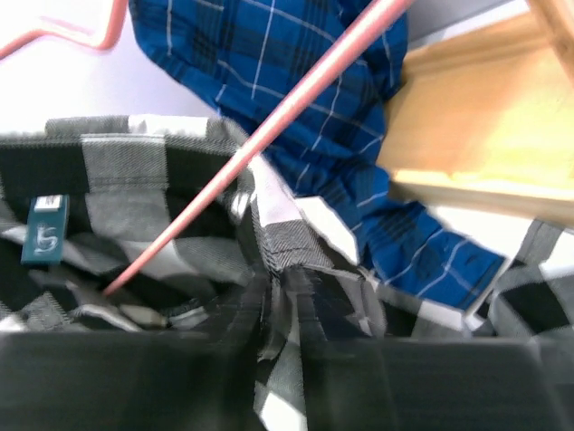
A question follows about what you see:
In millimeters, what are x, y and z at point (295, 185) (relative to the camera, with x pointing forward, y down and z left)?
(511, -43, -12)

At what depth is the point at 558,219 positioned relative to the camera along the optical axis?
0.980ft

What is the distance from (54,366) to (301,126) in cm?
40.9

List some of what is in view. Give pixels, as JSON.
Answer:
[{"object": "hanger", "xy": [274, 127]}]

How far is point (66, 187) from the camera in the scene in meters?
0.174

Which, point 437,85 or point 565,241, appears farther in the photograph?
point 437,85

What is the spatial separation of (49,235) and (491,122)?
0.457 m

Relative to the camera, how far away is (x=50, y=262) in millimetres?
167

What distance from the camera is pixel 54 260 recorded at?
166mm

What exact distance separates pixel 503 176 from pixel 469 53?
21.7 centimetres

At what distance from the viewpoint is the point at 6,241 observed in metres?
0.169

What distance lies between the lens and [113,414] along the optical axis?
29 millimetres

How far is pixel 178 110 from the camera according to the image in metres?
0.752

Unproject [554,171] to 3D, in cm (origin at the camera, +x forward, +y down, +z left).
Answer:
(33.1, -4.1, -25.2)

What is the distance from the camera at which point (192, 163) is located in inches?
6.91

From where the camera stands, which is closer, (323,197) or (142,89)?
(323,197)

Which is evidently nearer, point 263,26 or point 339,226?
point 263,26

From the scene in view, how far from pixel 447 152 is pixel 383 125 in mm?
152
